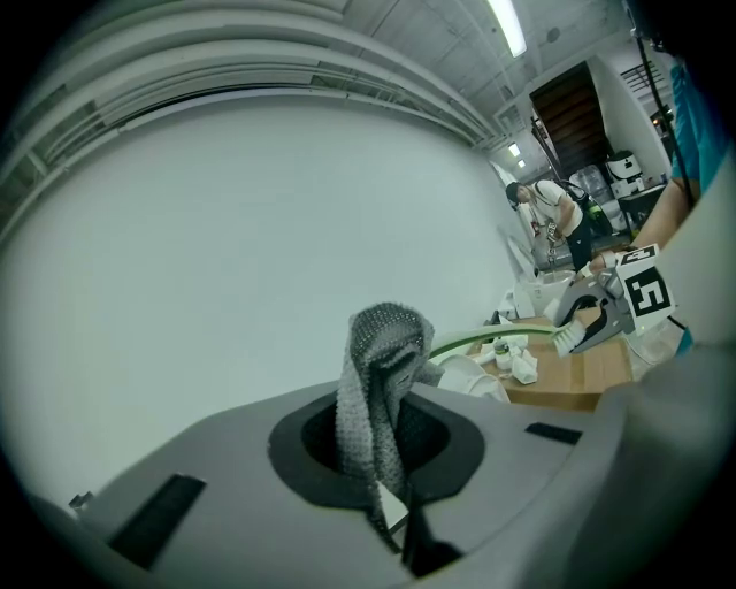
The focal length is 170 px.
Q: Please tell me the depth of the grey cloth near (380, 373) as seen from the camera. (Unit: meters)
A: approximately 0.080 m
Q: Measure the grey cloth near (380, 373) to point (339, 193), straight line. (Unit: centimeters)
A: approximately 77.8 cm
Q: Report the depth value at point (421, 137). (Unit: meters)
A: approximately 1.193 m
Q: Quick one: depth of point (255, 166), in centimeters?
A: approximately 53.1 cm
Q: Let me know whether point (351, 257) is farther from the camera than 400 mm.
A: yes
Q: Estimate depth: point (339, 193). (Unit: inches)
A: approximately 27.1 in
